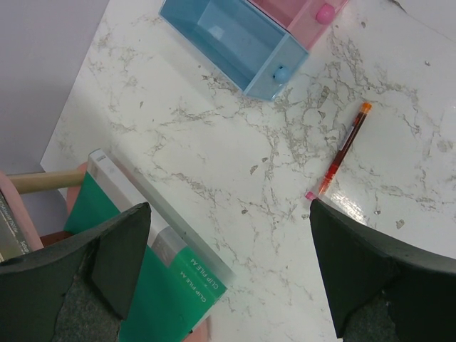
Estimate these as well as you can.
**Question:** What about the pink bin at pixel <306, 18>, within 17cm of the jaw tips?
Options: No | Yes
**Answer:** No

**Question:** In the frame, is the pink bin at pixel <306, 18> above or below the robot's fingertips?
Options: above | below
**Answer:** above

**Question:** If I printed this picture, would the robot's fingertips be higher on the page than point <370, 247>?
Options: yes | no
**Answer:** yes

